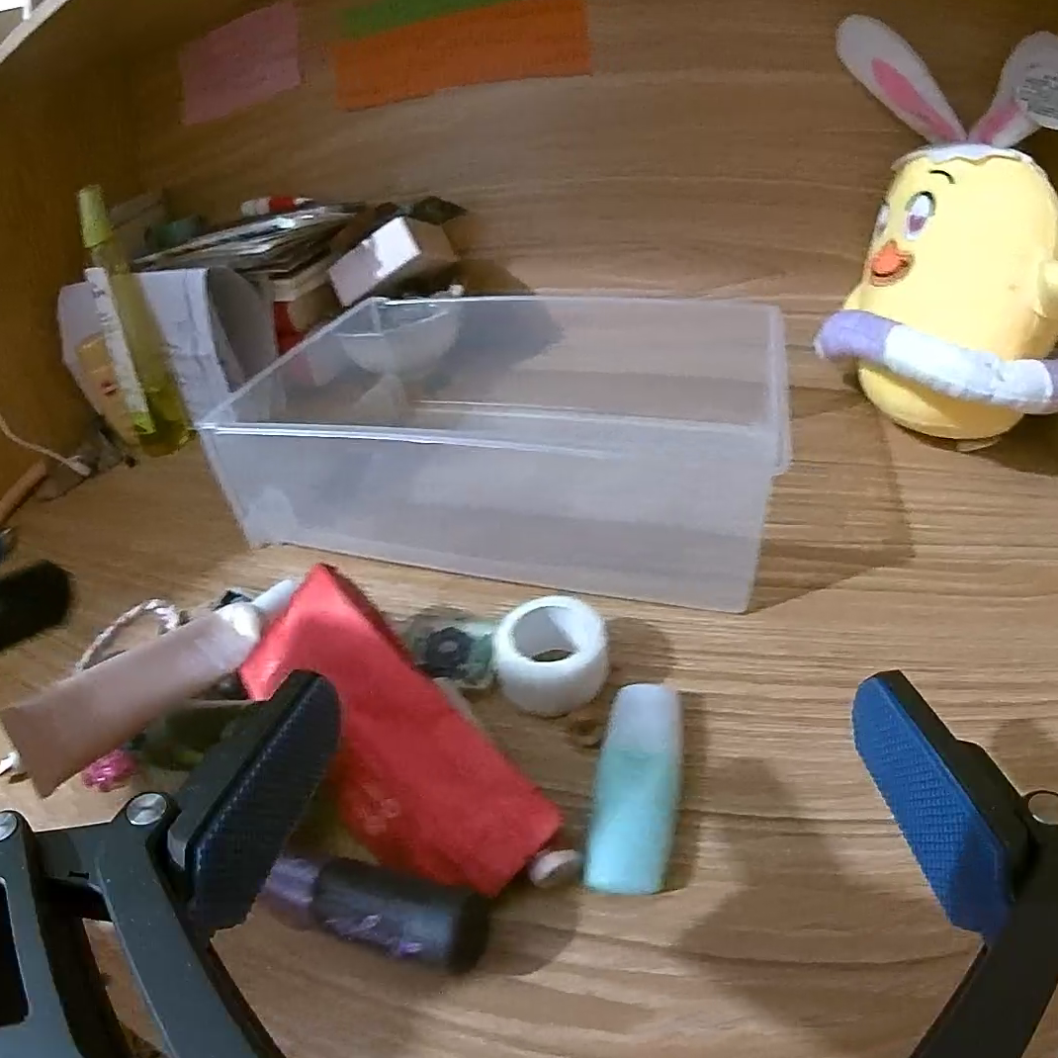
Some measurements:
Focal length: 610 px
Q: How far is the yellow chick plush at (964, 299) from me, looking through this camera?
A: 25.0 cm
Q: Judging by the image, how wide do you think the white tape roll at (569, 629) is?
A: 3.8 cm
Q: Any idea how far the yellow chick plush at (964, 299) is from the red pouch at (420, 785)?
A: 31.3 cm
Q: Work out how far the red pouch at (420, 785) is from the camera's viewpoint.
A: 16.4 cm
Q: Need depth of the white tape roll at (569, 629) from the camera.
A: 21.6 cm
